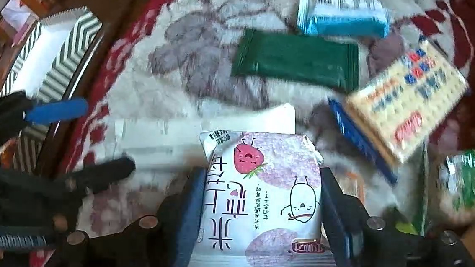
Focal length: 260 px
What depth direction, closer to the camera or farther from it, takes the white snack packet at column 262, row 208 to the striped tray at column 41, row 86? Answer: farther
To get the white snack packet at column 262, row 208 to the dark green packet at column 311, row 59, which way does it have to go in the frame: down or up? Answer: up
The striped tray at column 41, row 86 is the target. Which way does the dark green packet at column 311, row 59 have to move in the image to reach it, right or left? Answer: left
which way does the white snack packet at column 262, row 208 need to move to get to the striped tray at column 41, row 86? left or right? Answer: left
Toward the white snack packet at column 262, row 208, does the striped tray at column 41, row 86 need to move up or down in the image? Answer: down
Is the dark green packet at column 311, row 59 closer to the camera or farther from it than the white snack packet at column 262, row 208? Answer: farther
